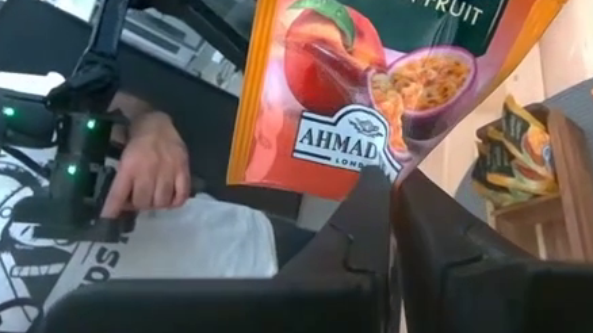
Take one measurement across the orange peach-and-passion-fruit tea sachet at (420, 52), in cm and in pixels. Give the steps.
Actual size ≈ 6.3 cm
Edge pixels: (255, 24), (514, 68)
Size in the image = sqrt((514 - 255)^2 + (68 - 24)^2) = 263 px
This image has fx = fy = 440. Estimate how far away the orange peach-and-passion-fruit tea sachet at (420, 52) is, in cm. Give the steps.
Distance = focal length * actual size / size in the image = 440 * 6.3 / 263 = 10.5 cm
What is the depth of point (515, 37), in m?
0.10
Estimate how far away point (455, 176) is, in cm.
51.5
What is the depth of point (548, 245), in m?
0.38
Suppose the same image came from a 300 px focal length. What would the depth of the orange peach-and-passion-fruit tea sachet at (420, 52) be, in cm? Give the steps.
Distance = focal length * actual size / size in the image = 300 * 6.3 / 263 = 7.2 cm
